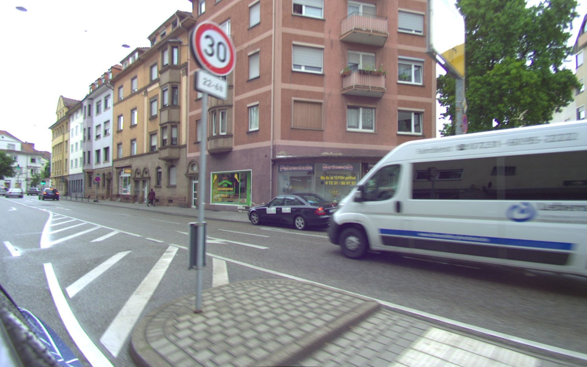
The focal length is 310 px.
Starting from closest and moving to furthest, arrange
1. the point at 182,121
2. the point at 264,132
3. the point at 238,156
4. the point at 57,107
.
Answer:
the point at 264,132, the point at 238,156, the point at 182,121, the point at 57,107

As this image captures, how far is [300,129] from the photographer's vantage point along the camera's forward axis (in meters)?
17.8

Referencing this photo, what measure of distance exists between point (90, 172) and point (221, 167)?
31749 millimetres

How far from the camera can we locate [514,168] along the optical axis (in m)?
4.69

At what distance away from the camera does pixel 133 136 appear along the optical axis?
3256cm

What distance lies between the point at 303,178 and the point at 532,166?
13118 millimetres

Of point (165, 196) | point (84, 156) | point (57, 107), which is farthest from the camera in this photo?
point (57, 107)

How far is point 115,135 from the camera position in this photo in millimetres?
36652

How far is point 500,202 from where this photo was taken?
15.5 ft

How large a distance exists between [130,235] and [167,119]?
17328 mm

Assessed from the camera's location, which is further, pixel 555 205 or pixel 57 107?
pixel 57 107

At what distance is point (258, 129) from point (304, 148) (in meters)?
3.16

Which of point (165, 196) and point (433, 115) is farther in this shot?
point (165, 196)

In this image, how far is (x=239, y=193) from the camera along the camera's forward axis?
22773 mm

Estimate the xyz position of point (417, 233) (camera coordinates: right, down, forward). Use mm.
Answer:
(2317, 886, 5496)

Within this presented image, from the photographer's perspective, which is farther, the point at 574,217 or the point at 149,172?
the point at 149,172

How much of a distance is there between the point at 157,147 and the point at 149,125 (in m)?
3.02

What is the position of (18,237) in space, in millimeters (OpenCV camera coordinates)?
(-8712, 1727, 9812)

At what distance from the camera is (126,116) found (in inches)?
1350

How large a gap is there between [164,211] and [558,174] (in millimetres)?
24526

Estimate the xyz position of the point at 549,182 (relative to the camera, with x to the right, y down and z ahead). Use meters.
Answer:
(3.70, 0.00, 4.34)

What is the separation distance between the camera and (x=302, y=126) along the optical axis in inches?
707

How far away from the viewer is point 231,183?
25.1 m
